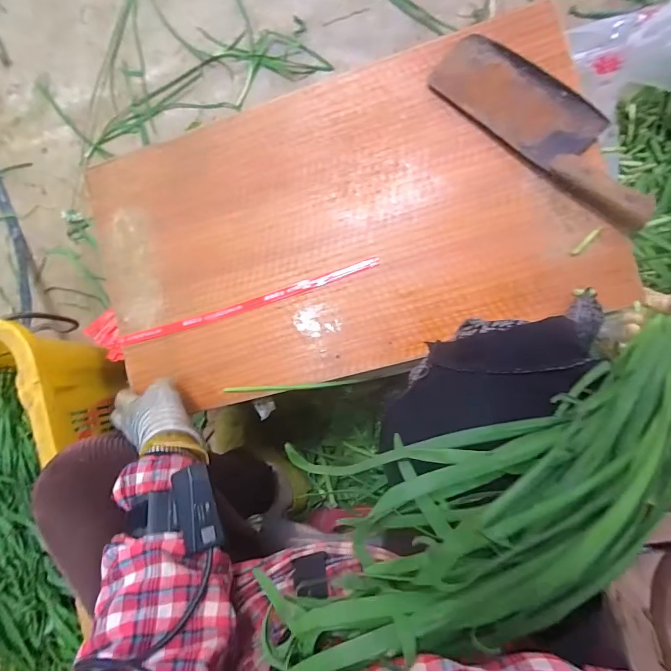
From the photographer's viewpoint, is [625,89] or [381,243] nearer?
[381,243]

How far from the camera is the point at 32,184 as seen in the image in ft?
3.01

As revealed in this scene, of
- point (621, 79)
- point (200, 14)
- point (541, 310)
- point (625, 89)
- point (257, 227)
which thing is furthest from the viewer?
point (200, 14)

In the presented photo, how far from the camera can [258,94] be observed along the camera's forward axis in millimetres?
842

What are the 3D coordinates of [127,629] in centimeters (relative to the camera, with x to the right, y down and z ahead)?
(-14.9, 21.1, 28.8)

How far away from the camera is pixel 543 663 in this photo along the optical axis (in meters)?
0.21

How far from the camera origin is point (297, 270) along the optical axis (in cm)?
50.3

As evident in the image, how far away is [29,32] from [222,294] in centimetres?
96.7

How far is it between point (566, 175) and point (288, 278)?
0.33 meters

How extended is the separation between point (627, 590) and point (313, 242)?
604mm

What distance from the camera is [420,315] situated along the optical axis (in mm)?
478

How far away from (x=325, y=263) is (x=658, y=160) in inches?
23.07

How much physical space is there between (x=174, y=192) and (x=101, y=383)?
0.32 m

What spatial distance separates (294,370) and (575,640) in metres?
0.35

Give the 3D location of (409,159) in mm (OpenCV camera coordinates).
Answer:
(86, -206, 487)

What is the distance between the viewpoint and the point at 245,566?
389 mm

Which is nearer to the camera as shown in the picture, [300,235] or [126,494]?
[126,494]

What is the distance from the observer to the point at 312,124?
0.50 metres

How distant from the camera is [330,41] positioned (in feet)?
2.69

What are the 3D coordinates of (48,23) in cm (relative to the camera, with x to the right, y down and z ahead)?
(-66.7, -72.4, 95.2)

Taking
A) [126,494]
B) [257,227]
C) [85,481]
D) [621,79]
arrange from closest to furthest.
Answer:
[126,494] < [85,481] < [257,227] < [621,79]

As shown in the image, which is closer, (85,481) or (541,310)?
(85,481)

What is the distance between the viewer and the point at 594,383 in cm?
34.0
